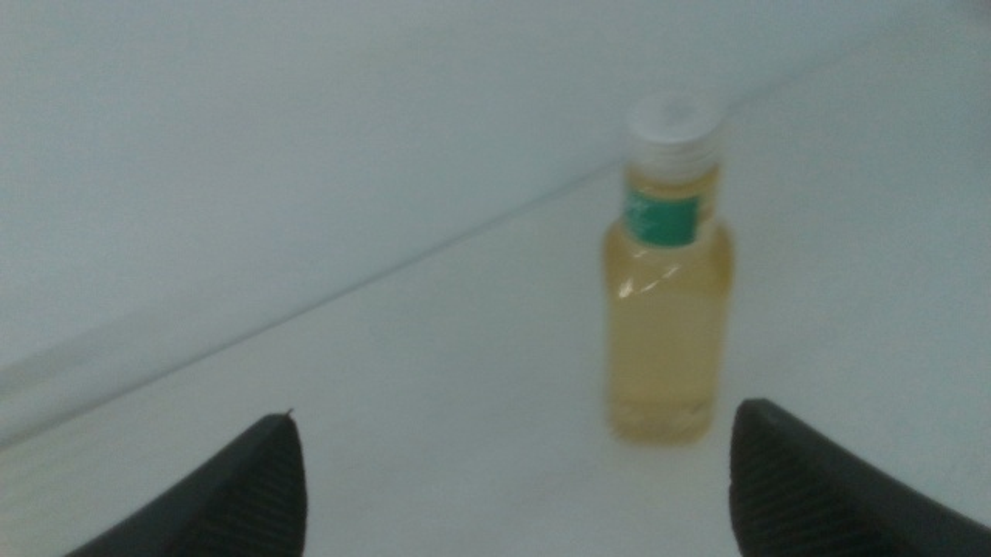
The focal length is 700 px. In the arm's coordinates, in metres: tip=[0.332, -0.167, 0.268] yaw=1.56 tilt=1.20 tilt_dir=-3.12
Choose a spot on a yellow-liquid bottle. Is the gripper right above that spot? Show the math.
Yellow-liquid bottle: at (666, 287)
Where the gripper would land: below the picture
Error right in the picture ≈ 0.062 m
Error up in the picture ≈ 0.167 m
Picture right, in the arm's axes = (cos(yaw), sin(yaw)) = (cos(1.56), sin(1.56)) = (0.011, 1.000)
Picture up, in the arm's axes = (-sin(yaw), cos(yaw)) = (-1.000, 0.011)
Move = error right × picture right + error up × picture up = 0.062 × (0.011, 1.000) + 0.167 × (-1.000, 0.011) = (-0.166, 0.064) m
Goal = tip + move = (0.332, -0.167) + (-0.166, 0.064) = (0.166, -0.103) m
Length of the move = √((-0.166)² + 0.064²) = 0.178 m
Lined up (within 0.02 m)? 0.178 ≥ 0.02, so no
